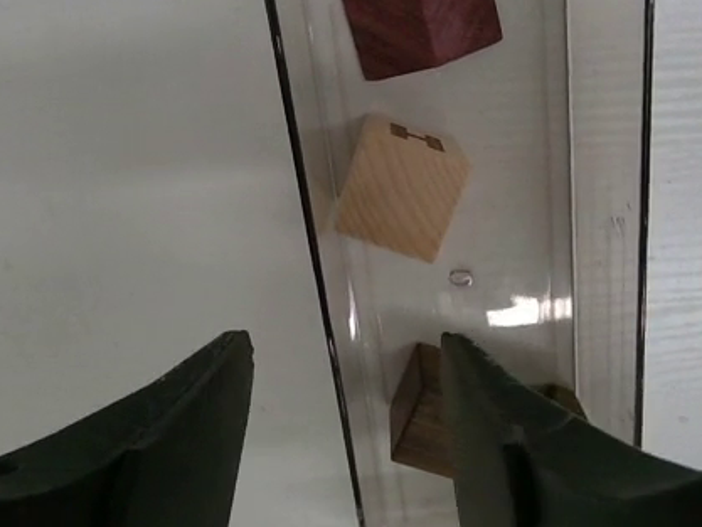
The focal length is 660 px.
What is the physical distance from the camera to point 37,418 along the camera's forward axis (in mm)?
245

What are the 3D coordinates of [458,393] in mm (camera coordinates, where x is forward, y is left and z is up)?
(113, -19, -22)

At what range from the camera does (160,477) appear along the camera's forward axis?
0.09 metres

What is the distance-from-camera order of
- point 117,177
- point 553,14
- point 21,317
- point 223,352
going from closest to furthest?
point 223,352, point 553,14, point 117,177, point 21,317

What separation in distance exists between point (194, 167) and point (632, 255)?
0.468ft

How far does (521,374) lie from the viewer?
229 mm

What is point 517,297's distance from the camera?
0.22m

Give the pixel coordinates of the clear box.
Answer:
[312, 197]

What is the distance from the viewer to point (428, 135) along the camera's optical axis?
198mm

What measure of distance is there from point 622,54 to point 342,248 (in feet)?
0.33

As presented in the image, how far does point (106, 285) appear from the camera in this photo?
0.22 metres

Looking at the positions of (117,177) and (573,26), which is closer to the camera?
(573,26)

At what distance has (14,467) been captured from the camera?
0.08 m

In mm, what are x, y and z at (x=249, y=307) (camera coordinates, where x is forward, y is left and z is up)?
(224, 34, -15)

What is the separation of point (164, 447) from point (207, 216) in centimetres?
13.3

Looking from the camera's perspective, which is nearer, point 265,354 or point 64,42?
point 64,42

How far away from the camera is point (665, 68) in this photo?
19.0 cm

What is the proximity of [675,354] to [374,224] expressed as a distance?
119mm
